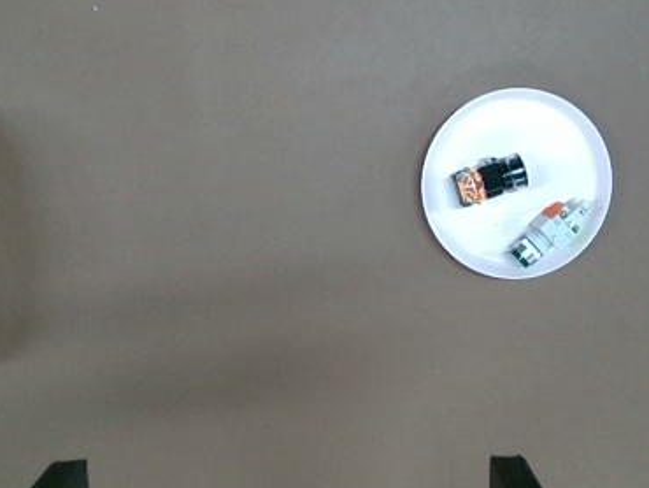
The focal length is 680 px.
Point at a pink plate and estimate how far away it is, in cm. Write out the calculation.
Position in the image: (470, 236)
Edge pixels: (429, 227), (602, 140)
Apparent span = √((602 − 429)² + (227 − 140)²) = 194 px
Actual span ≈ 18.5 cm
Distance from the camera = focal length × actual span ÷ apparent span = 680 × 18.5 ÷ 194 = 64.8 cm
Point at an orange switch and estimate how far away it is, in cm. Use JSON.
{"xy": [488, 179], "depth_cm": 64.9}
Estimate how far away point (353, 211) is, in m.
0.677
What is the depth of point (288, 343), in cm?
69.3
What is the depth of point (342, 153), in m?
0.670
